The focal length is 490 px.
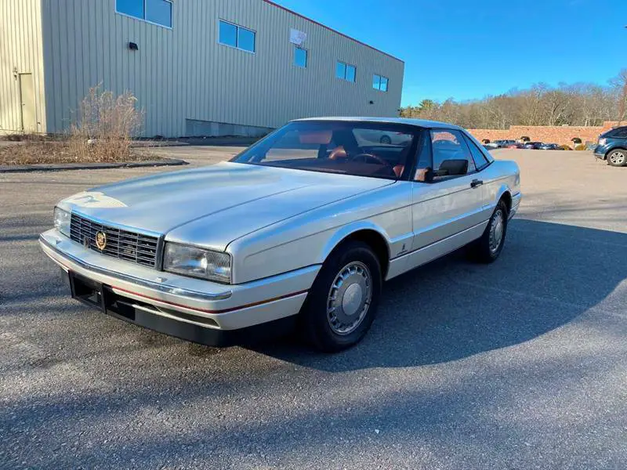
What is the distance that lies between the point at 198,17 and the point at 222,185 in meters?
21.2

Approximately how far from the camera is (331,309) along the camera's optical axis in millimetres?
2953

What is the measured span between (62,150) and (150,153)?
2383 millimetres

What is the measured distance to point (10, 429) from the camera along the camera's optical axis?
2.19 metres

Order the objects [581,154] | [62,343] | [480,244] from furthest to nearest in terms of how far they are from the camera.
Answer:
[581,154] > [480,244] > [62,343]

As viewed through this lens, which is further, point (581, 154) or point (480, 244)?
point (581, 154)

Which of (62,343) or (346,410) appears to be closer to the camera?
(346,410)

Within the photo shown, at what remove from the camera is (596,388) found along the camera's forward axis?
282 centimetres

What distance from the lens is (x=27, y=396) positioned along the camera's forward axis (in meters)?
2.45

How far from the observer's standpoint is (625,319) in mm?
3891

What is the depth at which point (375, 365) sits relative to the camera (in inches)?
116

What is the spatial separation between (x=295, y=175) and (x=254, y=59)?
937 inches

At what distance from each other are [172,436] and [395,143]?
2.71m

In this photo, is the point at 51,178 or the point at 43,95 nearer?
the point at 51,178

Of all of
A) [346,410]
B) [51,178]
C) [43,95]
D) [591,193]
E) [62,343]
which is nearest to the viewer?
[346,410]

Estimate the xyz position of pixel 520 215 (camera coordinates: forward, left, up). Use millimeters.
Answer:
(8375, -3562, 331)

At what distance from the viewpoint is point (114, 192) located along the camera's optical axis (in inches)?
126

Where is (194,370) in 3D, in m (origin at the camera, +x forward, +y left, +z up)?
(2.79, 0.68, -0.78)

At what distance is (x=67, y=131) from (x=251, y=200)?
15.0 m

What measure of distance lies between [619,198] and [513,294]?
8286 millimetres

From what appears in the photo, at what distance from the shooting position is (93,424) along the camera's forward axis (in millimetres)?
2258

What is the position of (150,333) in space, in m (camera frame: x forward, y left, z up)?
(3.23, 1.09, -0.65)

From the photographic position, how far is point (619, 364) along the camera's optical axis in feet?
10.3
